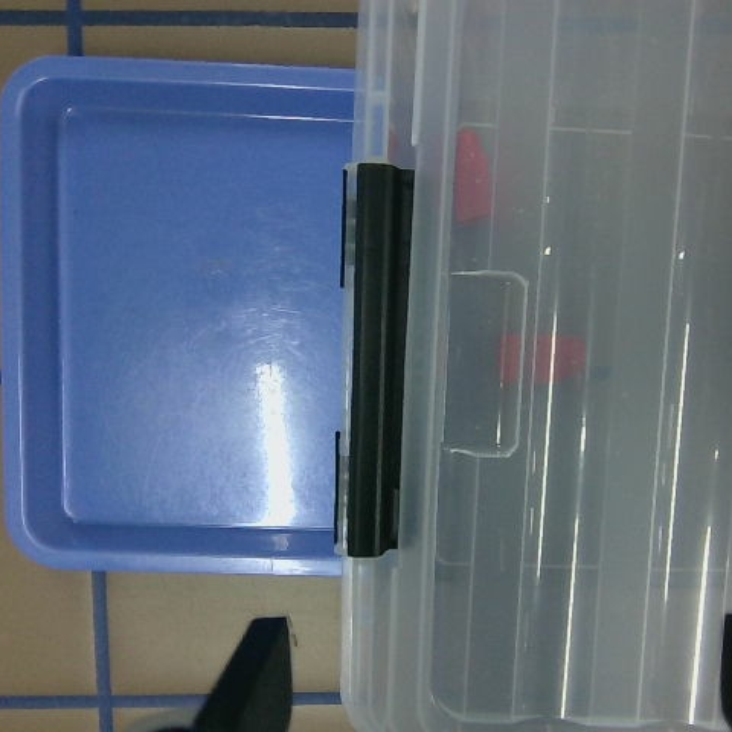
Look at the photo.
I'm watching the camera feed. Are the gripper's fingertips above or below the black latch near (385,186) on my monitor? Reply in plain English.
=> The gripper's fingertips appear below the black latch near (385,186) in the image.
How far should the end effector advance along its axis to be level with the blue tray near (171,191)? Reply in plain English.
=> Roughly 333 mm ahead of the tips.
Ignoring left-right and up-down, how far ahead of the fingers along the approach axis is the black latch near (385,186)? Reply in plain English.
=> Approx. 165 mm.
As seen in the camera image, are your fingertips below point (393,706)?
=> No.
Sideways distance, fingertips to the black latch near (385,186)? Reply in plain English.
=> Approximately 43 mm to the left.
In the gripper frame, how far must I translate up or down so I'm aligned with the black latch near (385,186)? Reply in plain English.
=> Go 122 mm up.
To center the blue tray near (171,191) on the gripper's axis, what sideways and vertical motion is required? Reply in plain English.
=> Go 204 mm to the left and 144 mm up.
